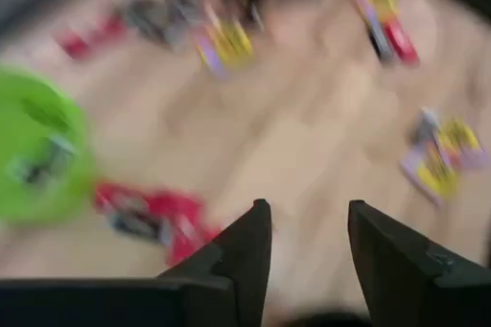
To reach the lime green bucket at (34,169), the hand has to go left.
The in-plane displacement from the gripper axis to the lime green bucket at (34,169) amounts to 30.0 cm left and 7.7 cm down.
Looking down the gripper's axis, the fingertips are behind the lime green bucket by 23.4 cm.
